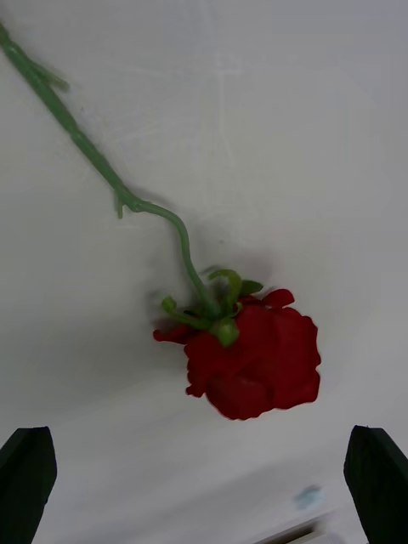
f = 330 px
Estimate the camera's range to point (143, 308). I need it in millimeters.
203 millimeters
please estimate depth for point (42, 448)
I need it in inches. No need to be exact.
4 inches
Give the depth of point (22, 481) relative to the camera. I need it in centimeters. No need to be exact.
8 centimeters
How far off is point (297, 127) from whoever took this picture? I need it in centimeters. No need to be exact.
17 centimeters
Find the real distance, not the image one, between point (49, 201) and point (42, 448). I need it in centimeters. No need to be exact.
10 centimeters
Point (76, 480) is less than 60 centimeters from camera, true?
yes
